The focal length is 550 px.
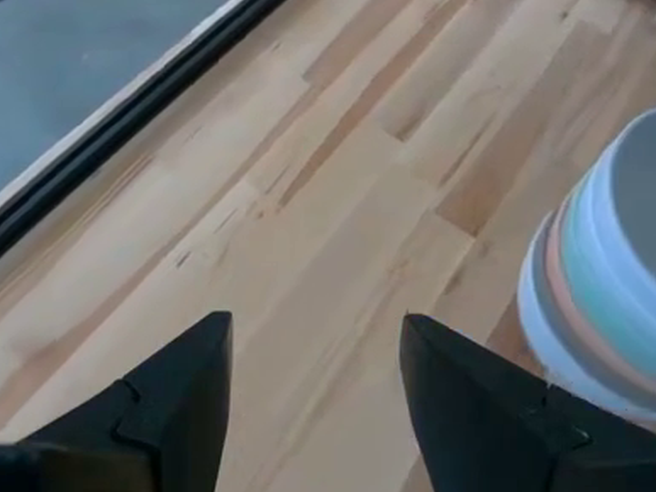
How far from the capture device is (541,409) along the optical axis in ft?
0.233

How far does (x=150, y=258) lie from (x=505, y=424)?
14.34 inches

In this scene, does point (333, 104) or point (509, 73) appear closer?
point (333, 104)

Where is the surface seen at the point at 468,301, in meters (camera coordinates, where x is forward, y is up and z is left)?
(0.417, -0.041, -0.103)

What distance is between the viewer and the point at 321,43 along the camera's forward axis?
20.56 inches

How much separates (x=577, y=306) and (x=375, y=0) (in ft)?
1.280

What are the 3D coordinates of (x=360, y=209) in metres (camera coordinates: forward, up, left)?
(0.443, 0.029, -0.024)

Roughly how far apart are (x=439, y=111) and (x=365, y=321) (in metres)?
0.215

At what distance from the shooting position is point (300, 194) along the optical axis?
1.450ft

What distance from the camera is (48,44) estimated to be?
5.352 ft

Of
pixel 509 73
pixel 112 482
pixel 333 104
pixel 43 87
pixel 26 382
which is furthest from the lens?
pixel 43 87

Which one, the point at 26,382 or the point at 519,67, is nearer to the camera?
the point at 26,382

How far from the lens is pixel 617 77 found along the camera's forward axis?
54.7 centimetres

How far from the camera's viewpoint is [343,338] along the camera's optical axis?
39.2 cm

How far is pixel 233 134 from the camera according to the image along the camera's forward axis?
0.461m

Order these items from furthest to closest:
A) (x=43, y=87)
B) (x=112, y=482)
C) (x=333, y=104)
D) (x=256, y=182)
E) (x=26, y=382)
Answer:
(x=43, y=87)
(x=333, y=104)
(x=256, y=182)
(x=26, y=382)
(x=112, y=482)

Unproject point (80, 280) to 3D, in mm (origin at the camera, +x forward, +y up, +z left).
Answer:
(385, -25, 181)

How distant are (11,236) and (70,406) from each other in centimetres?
13.7

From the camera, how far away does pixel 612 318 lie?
0.279 meters

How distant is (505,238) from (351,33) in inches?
9.75

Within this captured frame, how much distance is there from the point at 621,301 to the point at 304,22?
0.392 meters

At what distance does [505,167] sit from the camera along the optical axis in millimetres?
480
